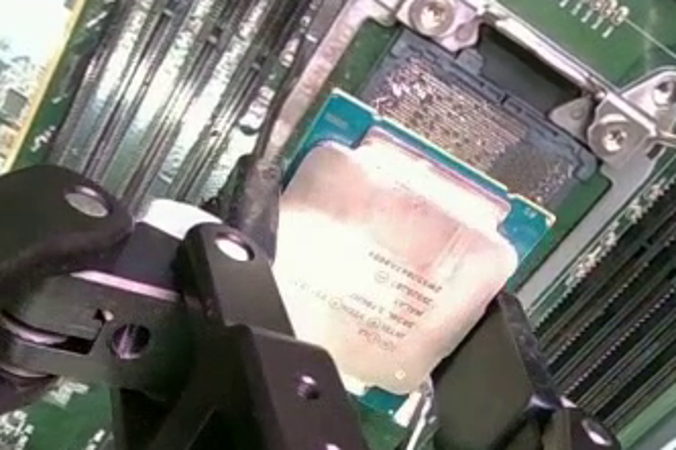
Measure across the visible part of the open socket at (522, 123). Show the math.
Physical size ≈ 5.2 cm
Edges: (393, 44), (596, 168)
Size in the image = √((596 - 393)² + (168 - 44)²) = 238 px
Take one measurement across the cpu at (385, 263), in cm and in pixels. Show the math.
Physical size ≈ 4.4 cm
Edges: (279, 201), (477, 317)
Size in the image = √((477 - 279)² + (317 - 201)²) = 229 px
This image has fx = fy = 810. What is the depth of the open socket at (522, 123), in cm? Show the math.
Distance = focal length × physical size / size in the image = 810 × 5.2 / 238 = 17.7 cm
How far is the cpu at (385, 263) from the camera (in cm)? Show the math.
Distance = focal length × physical size / size in the image = 810 × 4.4 / 229 = 15.6 cm
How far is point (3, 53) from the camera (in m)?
0.172
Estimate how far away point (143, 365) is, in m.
0.111
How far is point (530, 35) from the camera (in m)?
0.159
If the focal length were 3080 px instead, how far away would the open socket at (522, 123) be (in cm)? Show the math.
Distance = focal length × physical size / size in the image = 3080 × 5.2 / 238 = 67.3 cm
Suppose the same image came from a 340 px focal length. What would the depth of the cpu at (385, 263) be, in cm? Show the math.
Distance = focal length × physical size / size in the image = 340 × 4.4 / 229 = 6.5 cm
